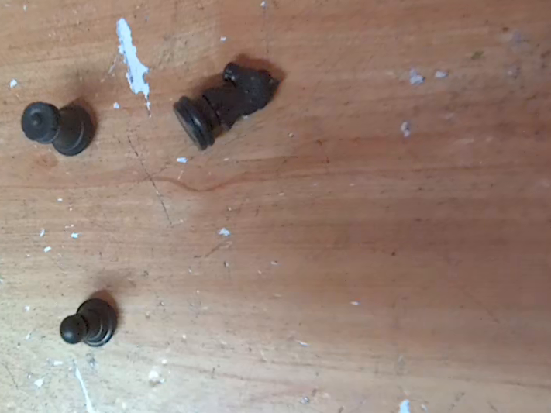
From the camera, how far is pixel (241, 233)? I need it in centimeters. About 17.7 centimeters
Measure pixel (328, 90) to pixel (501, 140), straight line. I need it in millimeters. About 49 millimeters
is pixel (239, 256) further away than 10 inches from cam No
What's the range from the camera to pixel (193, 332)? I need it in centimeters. About 17.8 centimeters
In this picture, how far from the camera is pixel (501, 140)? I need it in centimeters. About 17.1 centimeters
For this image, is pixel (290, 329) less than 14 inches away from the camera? Yes
